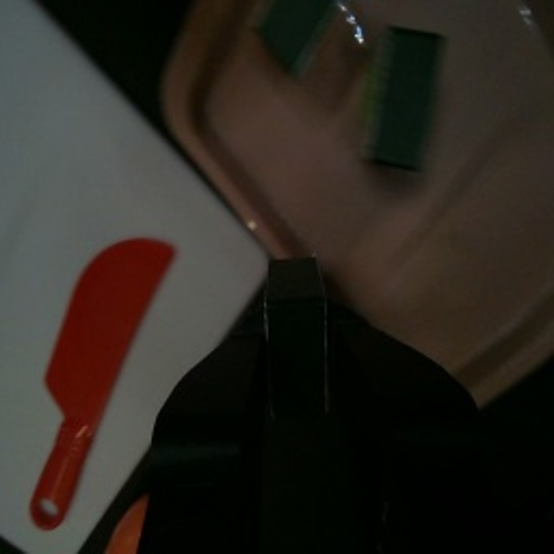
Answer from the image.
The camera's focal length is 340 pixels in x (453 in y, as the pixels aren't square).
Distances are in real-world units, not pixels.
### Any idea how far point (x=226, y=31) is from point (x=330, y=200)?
Approximately 0.075 meters

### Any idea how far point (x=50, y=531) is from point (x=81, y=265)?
Approximately 0.180 meters

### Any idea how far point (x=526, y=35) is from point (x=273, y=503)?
Approximately 0.241 meters

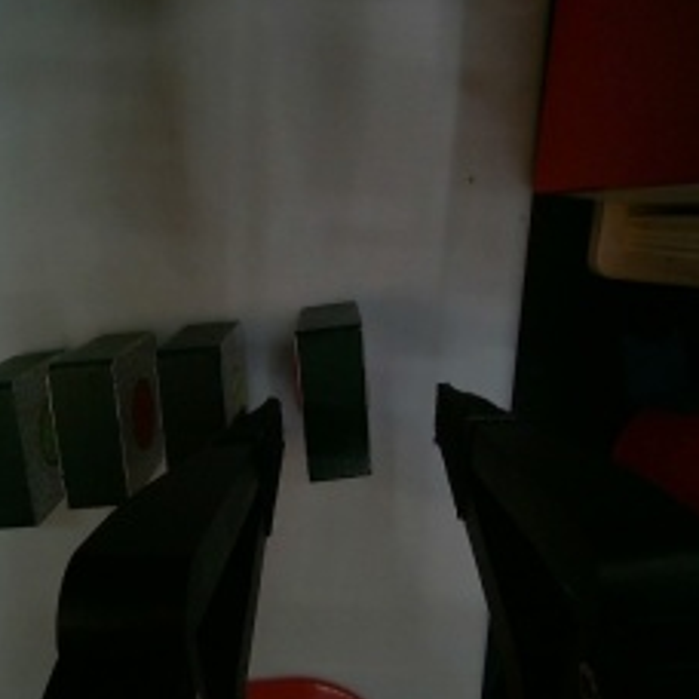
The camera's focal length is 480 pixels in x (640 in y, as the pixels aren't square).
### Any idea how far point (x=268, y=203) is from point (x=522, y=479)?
Approximately 0.120 meters

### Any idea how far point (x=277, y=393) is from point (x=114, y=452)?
Approximately 0.060 meters

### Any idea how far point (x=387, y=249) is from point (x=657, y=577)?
Approximately 0.127 meters

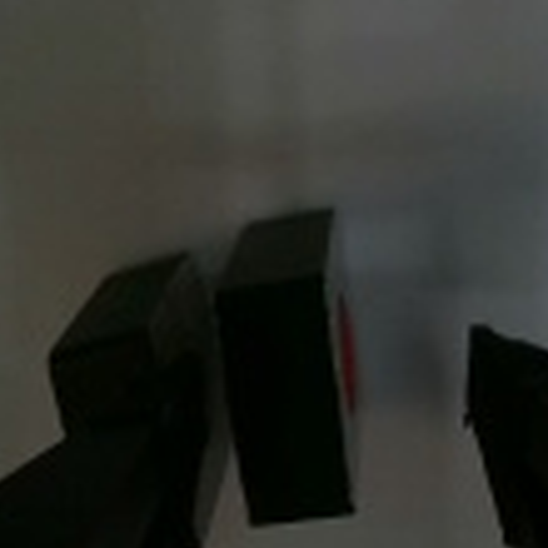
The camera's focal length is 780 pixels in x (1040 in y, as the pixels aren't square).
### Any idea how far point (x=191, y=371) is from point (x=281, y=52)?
Approximately 0.060 meters

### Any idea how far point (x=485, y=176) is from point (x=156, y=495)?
Approximately 0.093 meters

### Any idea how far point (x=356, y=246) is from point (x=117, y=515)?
Approximately 0.093 meters

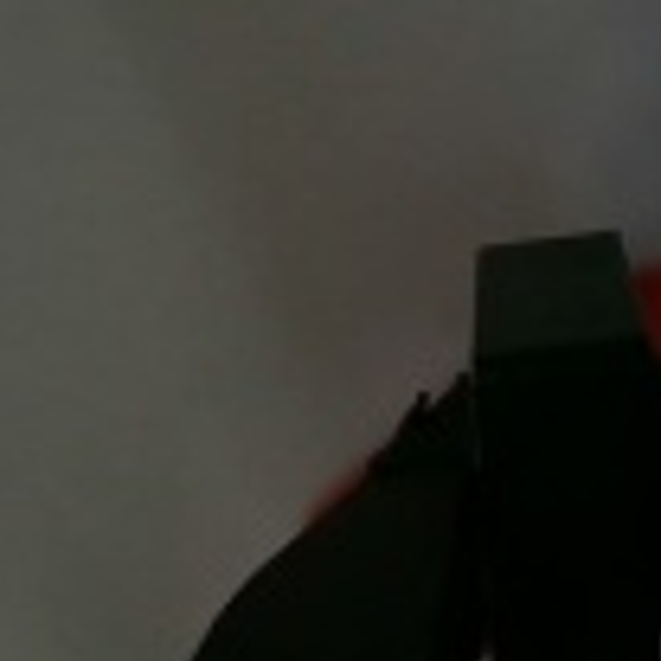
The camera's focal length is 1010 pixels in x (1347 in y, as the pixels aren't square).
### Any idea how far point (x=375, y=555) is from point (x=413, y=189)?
Approximately 0.103 meters

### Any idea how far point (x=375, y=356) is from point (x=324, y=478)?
Approximately 0.025 meters

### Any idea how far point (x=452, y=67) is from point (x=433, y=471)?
Approximately 0.086 meters

